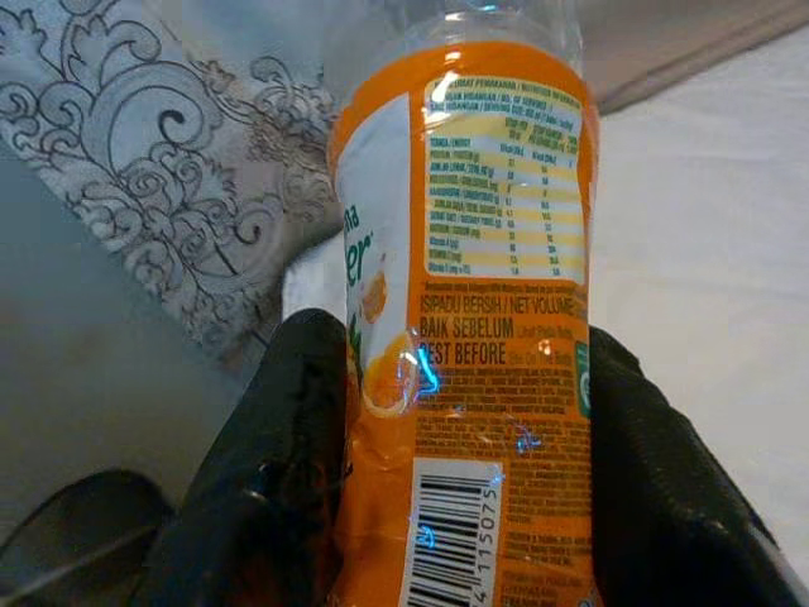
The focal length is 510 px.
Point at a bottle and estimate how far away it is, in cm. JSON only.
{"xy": [464, 151], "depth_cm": 6.9}
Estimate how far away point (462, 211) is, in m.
0.07
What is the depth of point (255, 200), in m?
0.34
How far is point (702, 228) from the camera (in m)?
0.31
